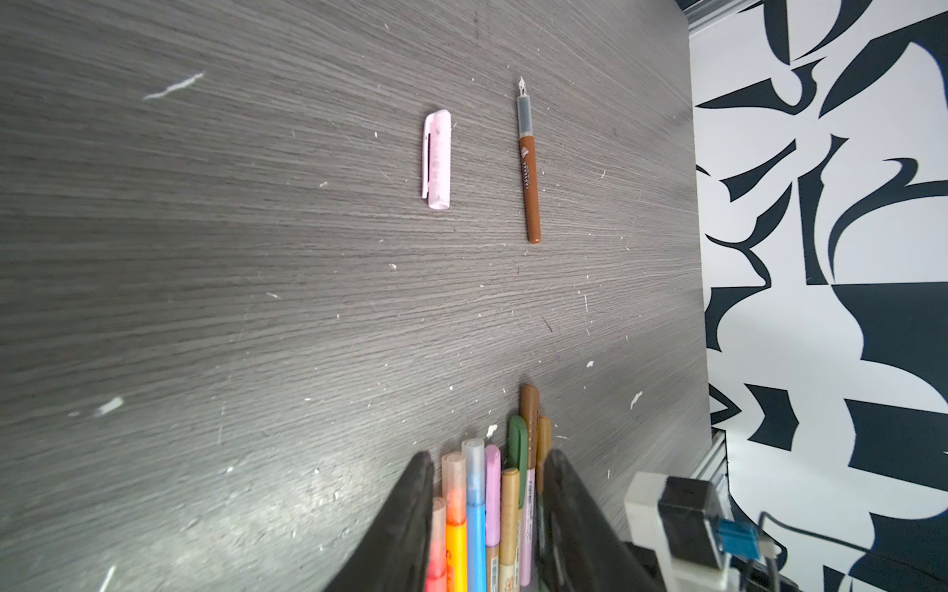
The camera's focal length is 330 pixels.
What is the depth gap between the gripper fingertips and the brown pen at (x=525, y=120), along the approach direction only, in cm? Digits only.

22.9

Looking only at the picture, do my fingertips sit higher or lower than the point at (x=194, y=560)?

higher

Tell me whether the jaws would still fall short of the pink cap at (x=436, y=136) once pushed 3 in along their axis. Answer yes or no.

yes

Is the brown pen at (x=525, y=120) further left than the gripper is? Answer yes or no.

no

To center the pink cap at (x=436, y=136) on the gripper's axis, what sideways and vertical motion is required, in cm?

left 2.8, up 7.1

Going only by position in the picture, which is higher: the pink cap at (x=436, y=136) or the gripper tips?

the pink cap at (x=436, y=136)

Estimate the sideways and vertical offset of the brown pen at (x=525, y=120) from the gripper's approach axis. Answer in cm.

right 3.5, up 7.8

